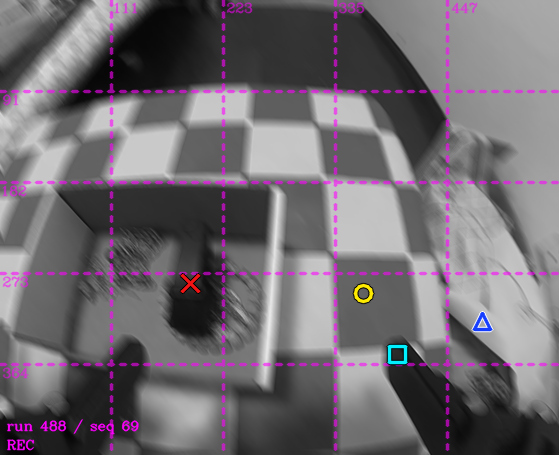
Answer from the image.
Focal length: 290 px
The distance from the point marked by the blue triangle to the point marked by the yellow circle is 41 cm.
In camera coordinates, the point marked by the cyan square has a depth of 9 cm.
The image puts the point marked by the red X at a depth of 17 cm.
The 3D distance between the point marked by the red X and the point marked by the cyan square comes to 13 cm.
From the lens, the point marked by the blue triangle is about 44 cm away.
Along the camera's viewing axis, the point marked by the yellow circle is 23 cm out.
